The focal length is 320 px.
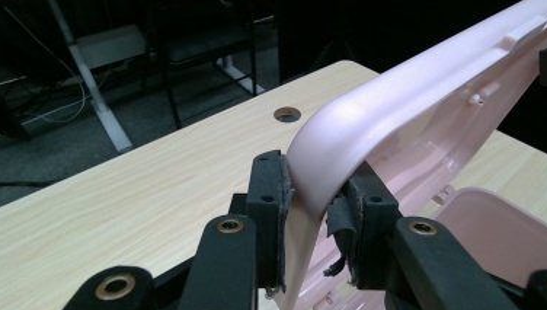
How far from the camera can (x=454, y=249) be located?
0.06 metres

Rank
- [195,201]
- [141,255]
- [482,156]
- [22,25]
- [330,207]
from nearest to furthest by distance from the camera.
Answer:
[330,207], [141,255], [195,201], [482,156], [22,25]

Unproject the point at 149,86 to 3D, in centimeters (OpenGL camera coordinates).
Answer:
(-72.2, 39.7, -185.8)

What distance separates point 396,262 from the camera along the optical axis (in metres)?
0.07

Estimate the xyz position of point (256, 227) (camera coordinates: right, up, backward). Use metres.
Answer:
(-0.004, -0.017, -0.072)

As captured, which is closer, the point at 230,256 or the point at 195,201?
the point at 230,256

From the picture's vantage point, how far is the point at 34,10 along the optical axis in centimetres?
154.9

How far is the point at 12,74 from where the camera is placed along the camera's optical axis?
5.698 ft

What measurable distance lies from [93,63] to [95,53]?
5.1 centimetres

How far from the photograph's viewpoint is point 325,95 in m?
0.62

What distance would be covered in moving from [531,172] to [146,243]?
550 millimetres

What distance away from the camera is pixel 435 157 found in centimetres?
26.4

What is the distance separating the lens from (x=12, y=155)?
145.2 centimetres

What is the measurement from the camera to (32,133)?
1.56 m

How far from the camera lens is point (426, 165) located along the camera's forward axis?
26.4 cm

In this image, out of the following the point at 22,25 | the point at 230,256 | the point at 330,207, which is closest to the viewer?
the point at 230,256

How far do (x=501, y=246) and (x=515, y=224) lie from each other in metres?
0.03

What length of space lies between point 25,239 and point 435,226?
1.590ft

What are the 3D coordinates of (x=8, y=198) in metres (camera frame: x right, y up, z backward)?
(-1.053, -0.174, -1.263)

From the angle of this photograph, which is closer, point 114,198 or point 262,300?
point 262,300

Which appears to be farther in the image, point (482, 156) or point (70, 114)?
point (70, 114)

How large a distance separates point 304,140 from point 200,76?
195.4 centimetres

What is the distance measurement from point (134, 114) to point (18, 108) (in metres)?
0.63
